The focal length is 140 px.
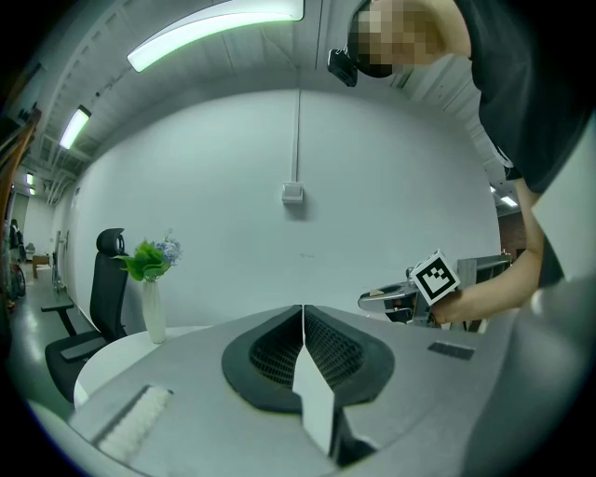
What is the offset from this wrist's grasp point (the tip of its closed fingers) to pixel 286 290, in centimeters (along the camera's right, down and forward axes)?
(-6.2, 16.9, 46.1)

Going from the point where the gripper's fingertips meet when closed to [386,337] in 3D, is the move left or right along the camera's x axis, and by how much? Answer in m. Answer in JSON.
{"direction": "right", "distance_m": 0.037}

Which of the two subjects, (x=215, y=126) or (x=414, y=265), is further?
(x=215, y=126)

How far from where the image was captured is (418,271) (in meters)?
0.189

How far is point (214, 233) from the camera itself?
23.55 inches

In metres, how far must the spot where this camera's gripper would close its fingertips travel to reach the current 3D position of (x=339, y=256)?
0.505

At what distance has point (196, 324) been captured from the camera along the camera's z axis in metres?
0.548

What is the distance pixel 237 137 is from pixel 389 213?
902 millimetres

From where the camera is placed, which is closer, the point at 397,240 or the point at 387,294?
the point at 387,294

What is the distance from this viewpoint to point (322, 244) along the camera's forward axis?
592 mm

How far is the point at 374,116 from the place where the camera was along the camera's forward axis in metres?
0.673

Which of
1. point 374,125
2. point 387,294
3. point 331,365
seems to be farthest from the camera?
point 374,125

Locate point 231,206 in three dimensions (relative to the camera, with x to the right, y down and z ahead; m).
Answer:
(-0.316, -0.147, 0.611)

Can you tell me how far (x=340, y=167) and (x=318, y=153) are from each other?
13.0 cm

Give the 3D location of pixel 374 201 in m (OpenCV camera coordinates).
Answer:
(0.361, -0.172, 0.612)

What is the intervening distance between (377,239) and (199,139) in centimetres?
116.4

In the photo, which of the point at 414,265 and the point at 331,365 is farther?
the point at 414,265

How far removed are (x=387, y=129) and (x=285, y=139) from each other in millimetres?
645

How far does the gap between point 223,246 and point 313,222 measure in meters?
0.421

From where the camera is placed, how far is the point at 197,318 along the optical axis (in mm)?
553

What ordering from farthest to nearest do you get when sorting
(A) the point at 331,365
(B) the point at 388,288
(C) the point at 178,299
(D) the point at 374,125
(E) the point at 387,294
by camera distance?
(D) the point at 374,125 → (C) the point at 178,299 → (B) the point at 388,288 → (E) the point at 387,294 → (A) the point at 331,365

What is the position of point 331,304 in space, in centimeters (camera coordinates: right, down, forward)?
(13.7, 28.6, 56.3)

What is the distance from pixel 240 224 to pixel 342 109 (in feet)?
3.018

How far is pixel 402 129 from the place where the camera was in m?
0.665

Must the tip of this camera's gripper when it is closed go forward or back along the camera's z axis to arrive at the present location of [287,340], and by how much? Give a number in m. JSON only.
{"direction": "back", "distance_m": 0.027}

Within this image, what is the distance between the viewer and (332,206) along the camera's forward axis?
61.0cm

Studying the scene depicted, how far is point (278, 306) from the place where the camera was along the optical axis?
0.563 m
